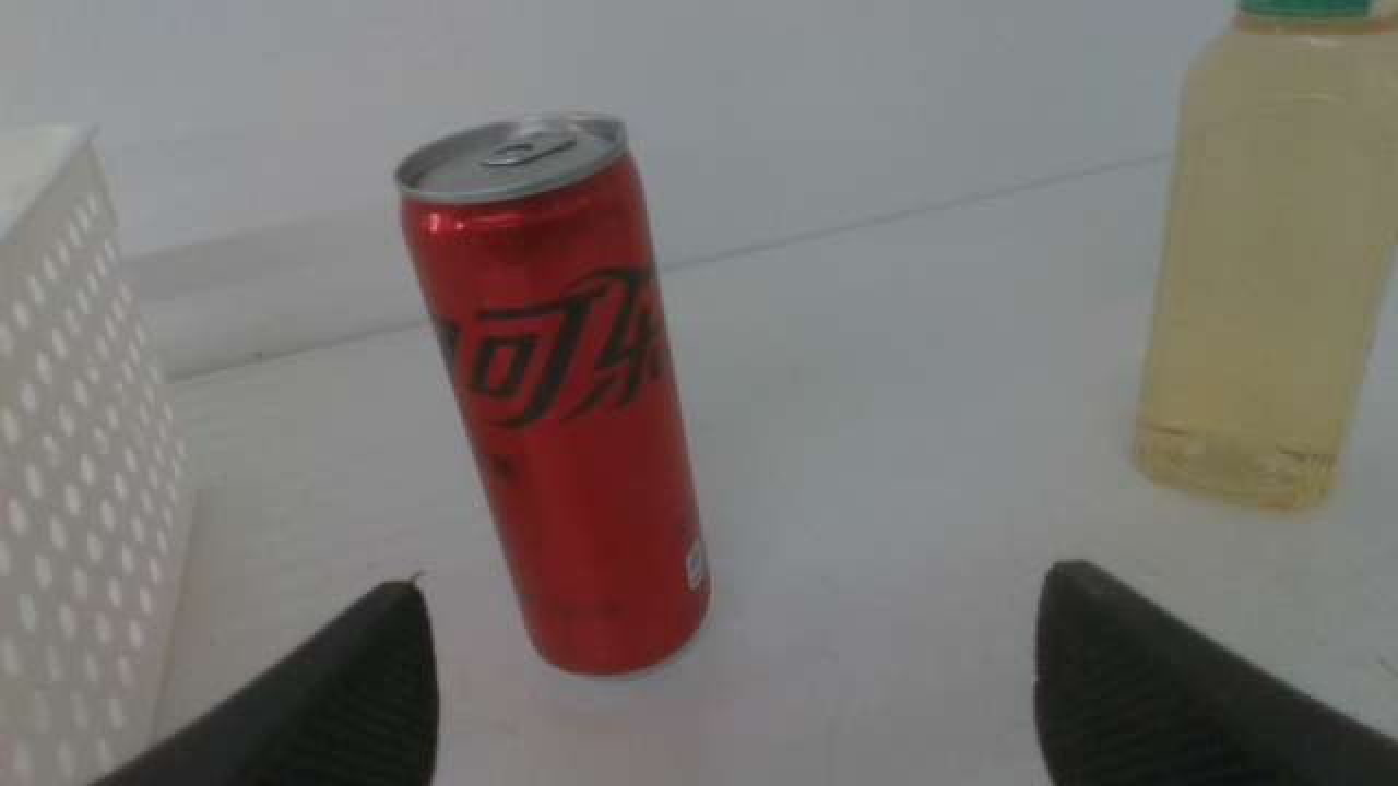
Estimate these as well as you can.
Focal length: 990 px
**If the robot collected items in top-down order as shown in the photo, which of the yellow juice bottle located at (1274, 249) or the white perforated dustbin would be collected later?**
the white perforated dustbin

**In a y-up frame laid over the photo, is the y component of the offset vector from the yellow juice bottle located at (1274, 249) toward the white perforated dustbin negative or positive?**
negative

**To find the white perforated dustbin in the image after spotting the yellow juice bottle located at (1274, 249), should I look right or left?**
left

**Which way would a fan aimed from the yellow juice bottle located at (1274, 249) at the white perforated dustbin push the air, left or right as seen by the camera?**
left

